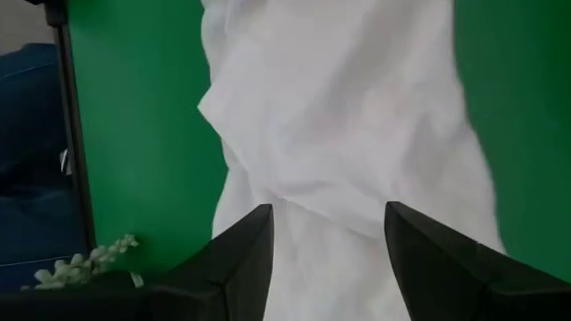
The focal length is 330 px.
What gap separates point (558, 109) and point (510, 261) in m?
0.224

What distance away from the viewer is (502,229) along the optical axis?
0.773 feet

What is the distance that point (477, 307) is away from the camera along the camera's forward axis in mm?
60

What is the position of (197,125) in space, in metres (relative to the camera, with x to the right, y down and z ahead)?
(-0.079, -0.032, 0.301)

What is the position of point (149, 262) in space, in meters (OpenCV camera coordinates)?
(-0.130, 0.098, 0.315)

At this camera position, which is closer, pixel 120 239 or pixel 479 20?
pixel 479 20

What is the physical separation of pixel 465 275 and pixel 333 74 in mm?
180

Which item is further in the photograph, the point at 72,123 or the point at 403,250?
the point at 72,123

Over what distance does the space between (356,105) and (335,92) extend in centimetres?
1.7

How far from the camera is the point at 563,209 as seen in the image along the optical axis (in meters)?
0.225

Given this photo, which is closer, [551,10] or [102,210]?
[551,10]

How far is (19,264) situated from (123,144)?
0.361 m

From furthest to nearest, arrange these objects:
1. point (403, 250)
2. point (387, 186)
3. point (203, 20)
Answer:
1. point (203, 20)
2. point (387, 186)
3. point (403, 250)

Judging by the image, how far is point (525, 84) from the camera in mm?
232

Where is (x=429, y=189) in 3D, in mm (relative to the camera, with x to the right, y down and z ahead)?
(92, 19, 206)

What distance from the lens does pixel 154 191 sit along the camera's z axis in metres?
0.314

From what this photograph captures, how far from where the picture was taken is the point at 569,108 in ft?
0.737

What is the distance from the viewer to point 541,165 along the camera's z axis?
229 millimetres

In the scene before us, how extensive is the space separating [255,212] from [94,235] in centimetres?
30.5

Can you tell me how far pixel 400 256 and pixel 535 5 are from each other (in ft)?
0.803

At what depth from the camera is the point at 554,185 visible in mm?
227

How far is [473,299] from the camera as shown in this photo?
0.199 ft

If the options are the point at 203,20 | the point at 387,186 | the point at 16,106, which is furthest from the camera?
the point at 16,106
